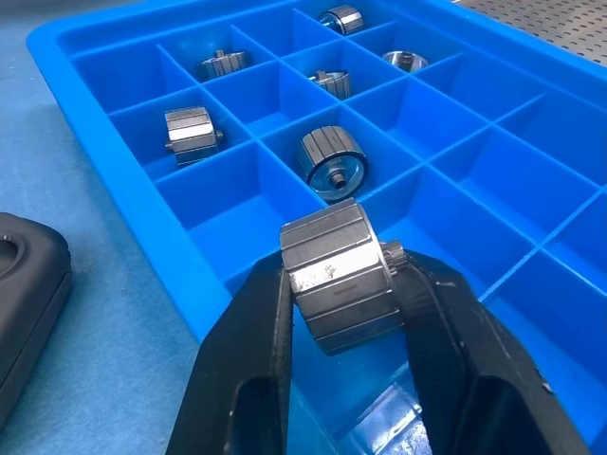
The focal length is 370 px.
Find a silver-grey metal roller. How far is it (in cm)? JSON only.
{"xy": [334, 163], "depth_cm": 17.0}
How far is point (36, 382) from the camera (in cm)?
13.1
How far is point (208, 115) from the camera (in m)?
0.18
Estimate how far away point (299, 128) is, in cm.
17.8
